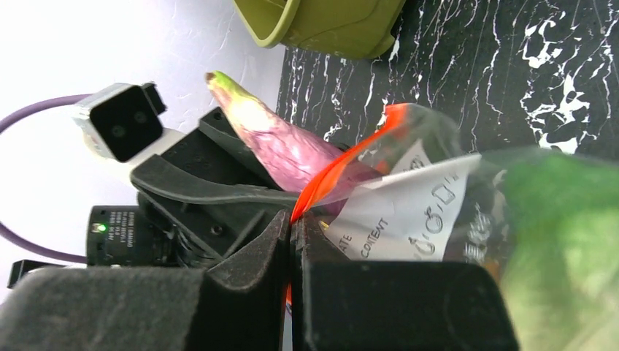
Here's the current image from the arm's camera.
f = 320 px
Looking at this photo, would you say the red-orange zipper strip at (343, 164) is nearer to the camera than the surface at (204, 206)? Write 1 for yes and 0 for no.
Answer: 1
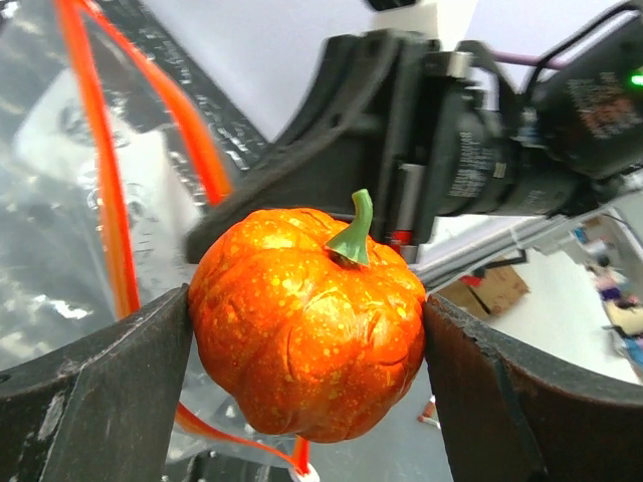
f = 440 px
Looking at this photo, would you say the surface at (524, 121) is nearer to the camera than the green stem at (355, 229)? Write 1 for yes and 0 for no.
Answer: 0
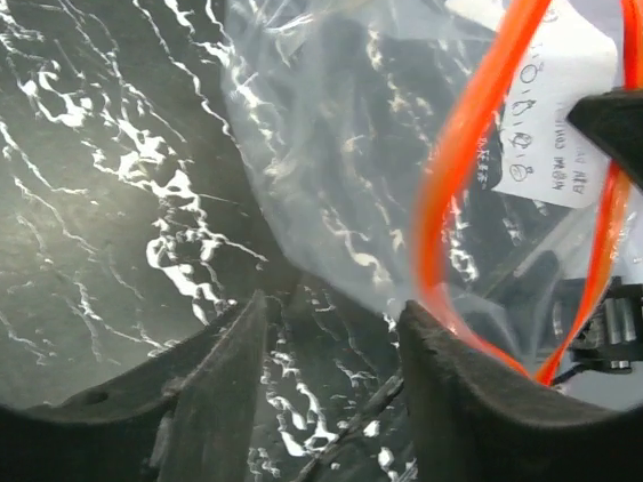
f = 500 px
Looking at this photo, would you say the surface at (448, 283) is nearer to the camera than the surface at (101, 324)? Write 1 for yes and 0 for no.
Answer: 0
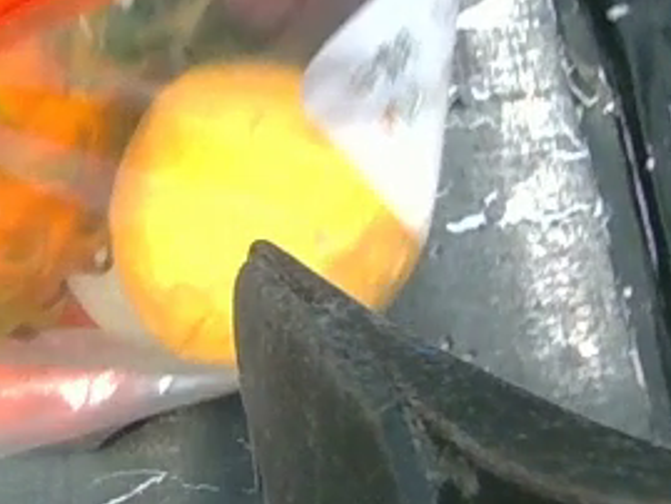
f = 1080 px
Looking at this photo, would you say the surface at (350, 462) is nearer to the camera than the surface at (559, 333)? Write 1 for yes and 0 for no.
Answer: 1
